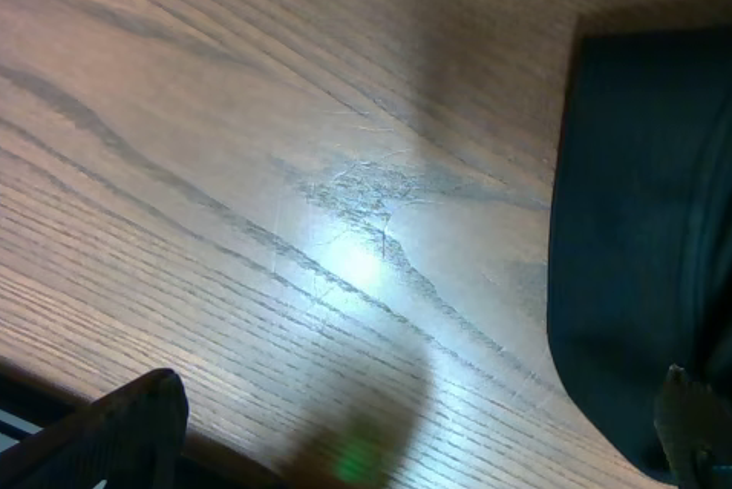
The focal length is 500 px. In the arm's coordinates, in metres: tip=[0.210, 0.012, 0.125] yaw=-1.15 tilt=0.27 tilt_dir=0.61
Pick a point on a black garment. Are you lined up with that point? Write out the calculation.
Black garment: pixel (729, 216)
Going straight down, the gripper lands at: (435, 232)
Error right in the image ≈ 0.131 m
Error up in the image ≈ 0.011 m
Image right, in the arm's axes = (cos(yaw), sin(yaw)) = (cos(-1.15), sin(-1.15)) = (0.408, -0.913)
Image up, in the arm's axes = (-sin(yaw), cos(yaw)) = (0.913, 0.408)
Move = error right × image right + error up × image up = 0.131 × (0.408, -0.913) + 0.011 × (0.913, 0.408) = (0.063, -0.115) m
New position = tip + move = (0.210, 0.012) + (0.063, -0.115) = (0.273, -0.103) m
Length of the move = √(0.063² + (-0.115)²) = 0.131 m
Lined up (within 0.02 m)? 0.131 ≥ 0.02, so no
